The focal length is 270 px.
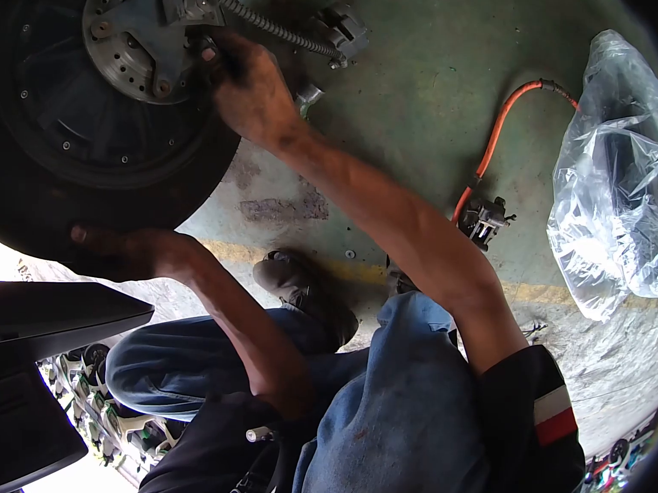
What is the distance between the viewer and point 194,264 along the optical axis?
23.1 cm

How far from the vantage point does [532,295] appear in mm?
445

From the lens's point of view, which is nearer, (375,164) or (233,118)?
(233,118)

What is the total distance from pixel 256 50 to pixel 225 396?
1.347ft

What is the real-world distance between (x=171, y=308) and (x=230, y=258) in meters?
0.510

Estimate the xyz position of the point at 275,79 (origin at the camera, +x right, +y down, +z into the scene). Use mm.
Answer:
(-42, -144, 190)

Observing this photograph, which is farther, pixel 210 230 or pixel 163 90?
pixel 210 230

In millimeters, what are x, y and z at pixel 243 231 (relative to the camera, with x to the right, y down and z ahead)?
(-185, -34, 553)

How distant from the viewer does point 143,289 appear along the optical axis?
855 millimetres

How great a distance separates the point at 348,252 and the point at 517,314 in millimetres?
425

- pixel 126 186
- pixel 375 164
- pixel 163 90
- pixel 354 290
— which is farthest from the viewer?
pixel 354 290

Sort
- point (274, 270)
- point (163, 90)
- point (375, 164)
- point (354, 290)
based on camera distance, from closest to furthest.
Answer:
point (163, 90), point (375, 164), point (274, 270), point (354, 290)

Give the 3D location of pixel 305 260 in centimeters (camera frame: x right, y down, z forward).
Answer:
(-4.7, 2.8, 53.3)

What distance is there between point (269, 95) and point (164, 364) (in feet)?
1.231

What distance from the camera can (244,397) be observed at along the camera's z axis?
0.994ft

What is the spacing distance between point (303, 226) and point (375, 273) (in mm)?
170

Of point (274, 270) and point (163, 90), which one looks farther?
point (274, 270)

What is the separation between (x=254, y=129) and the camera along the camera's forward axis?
0.208 meters

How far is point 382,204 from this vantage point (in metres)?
0.232

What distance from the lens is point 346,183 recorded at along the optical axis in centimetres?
22.8

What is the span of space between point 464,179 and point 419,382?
1.095 ft

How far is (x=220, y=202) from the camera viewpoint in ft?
1.728

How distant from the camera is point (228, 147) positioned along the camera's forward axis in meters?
0.325
